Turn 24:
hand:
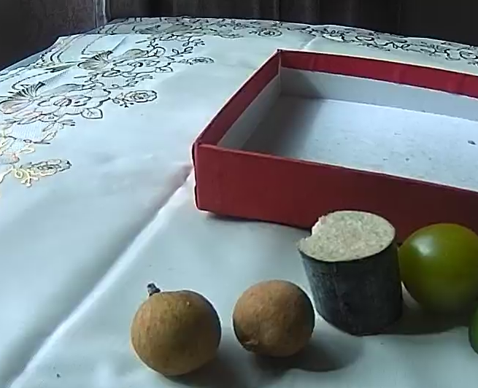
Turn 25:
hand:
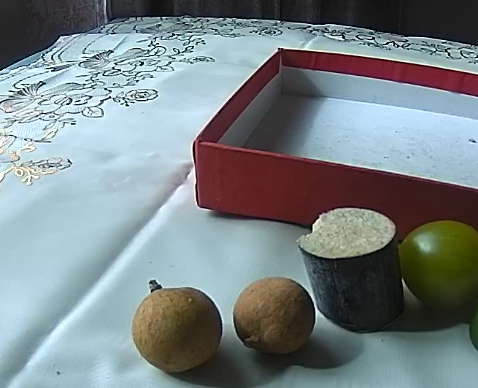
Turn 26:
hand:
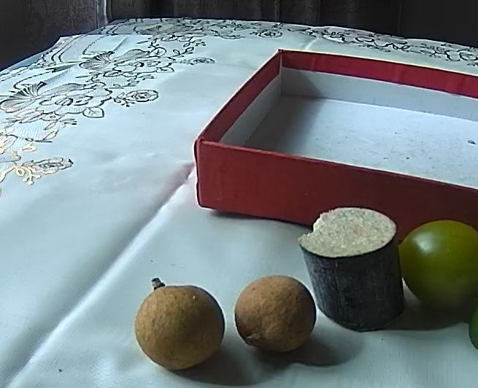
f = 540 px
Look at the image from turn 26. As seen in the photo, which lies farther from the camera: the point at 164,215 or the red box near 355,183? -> the point at 164,215
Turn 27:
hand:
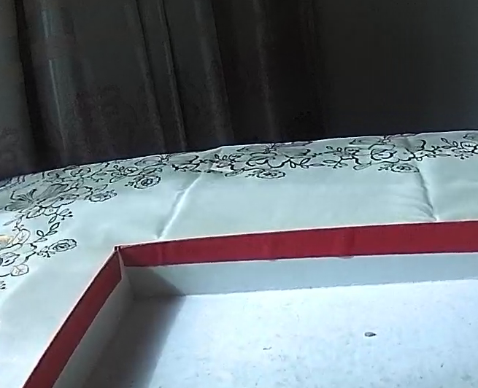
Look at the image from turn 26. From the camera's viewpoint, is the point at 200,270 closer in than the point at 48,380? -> no
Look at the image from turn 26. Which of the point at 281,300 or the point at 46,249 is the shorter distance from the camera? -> the point at 281,300
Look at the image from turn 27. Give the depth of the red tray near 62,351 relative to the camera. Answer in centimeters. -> 23.5 centimeters
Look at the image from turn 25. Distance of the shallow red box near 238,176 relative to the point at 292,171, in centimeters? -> 2.5 centimeters
